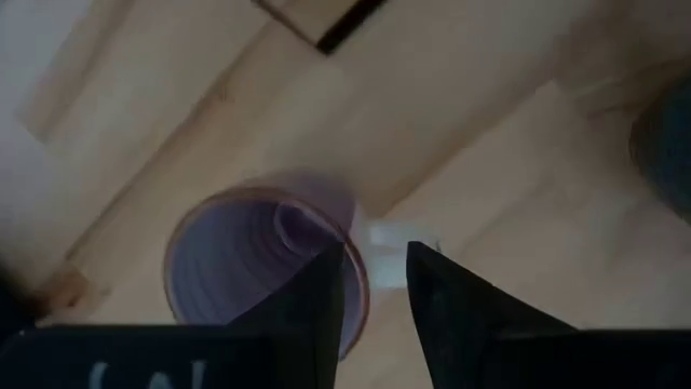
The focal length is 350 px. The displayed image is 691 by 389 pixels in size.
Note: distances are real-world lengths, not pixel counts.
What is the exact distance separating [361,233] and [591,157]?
0.519 feet

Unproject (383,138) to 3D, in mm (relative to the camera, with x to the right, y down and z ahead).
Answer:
(24, -39, 232)

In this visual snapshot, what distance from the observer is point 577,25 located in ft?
0.672

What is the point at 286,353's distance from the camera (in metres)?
0.041

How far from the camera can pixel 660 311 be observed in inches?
9.42

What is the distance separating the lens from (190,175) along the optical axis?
247 mm

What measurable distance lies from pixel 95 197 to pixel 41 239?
6.1cm

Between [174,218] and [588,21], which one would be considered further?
[174,218]

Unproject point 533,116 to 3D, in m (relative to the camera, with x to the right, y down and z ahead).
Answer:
(0.119, -0.052, 0.222)

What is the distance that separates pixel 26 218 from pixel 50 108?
89mm

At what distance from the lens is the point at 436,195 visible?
0.240m

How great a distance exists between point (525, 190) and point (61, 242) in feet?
1.130

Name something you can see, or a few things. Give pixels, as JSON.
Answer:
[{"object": "lavender mug", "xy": [265, 254]}]

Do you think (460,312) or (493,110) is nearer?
(460,312)

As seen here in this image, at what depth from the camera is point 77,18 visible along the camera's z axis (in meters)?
0.227

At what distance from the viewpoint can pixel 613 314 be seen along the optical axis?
24.4 cm

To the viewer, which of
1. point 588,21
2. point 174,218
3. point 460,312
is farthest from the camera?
point 174,218

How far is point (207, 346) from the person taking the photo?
0.112 feet
